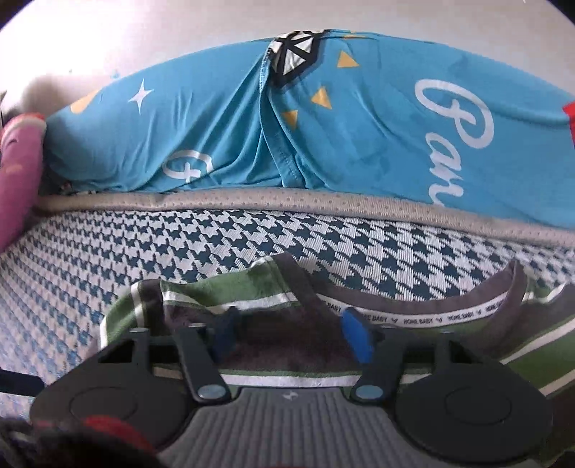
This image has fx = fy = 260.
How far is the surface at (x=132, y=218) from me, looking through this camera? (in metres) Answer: Approximately 0.285 m
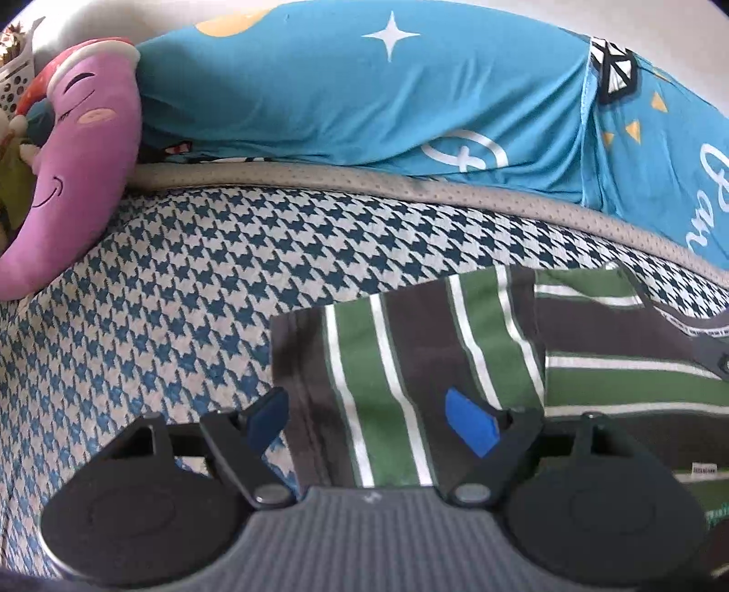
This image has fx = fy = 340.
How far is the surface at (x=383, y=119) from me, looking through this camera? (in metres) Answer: Approximately 0.269 m
